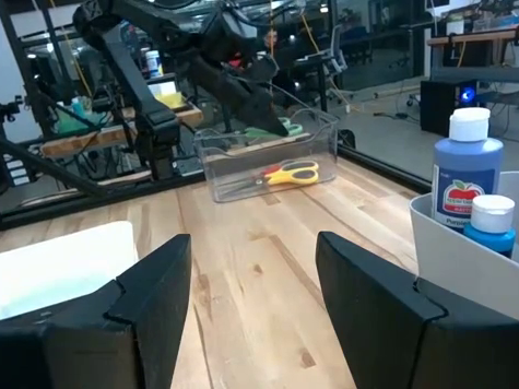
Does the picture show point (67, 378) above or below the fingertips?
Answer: below
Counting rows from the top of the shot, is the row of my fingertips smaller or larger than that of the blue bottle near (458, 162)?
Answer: larger
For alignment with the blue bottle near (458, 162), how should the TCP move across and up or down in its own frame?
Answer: 0.181 m to the right, 0.022 m down
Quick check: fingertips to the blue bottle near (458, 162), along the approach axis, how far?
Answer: ~0.190 m
